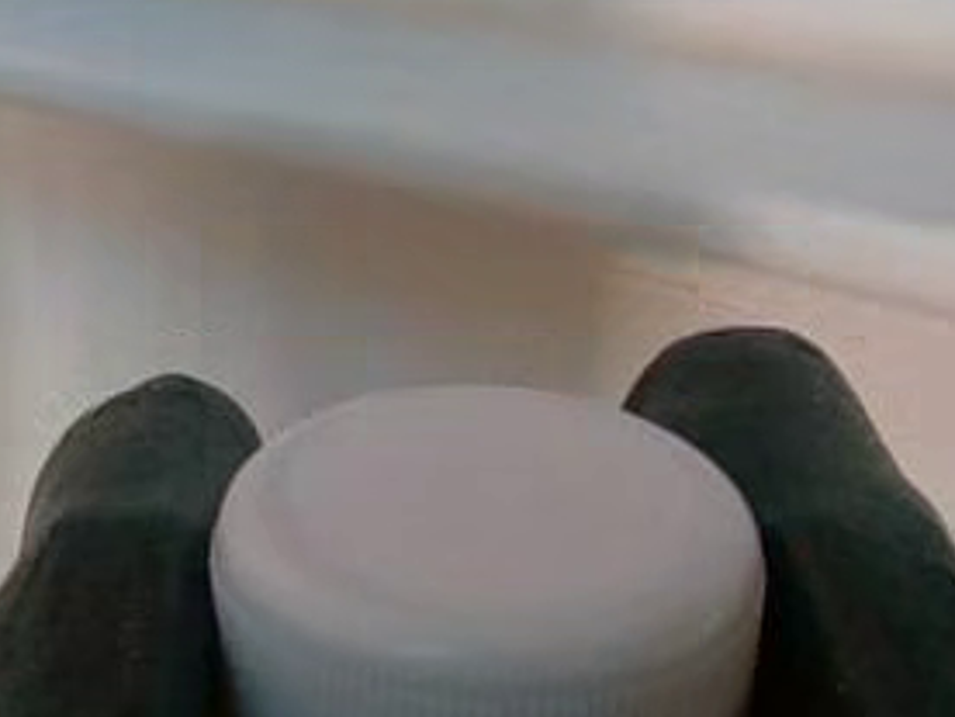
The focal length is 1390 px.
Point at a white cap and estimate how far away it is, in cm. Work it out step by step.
Location: (486, 590)
Edges: (233, 675), (749, 675)
Apparent span = 749 - 233 = 516 px
Physical span ≈ 2.5 cm
Depth = focal length * physical span / apparent span = 1390 * 2.5 / 516 = 6.7 cm
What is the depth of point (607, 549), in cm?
6.7
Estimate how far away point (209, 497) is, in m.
0.078
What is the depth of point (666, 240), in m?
0.122
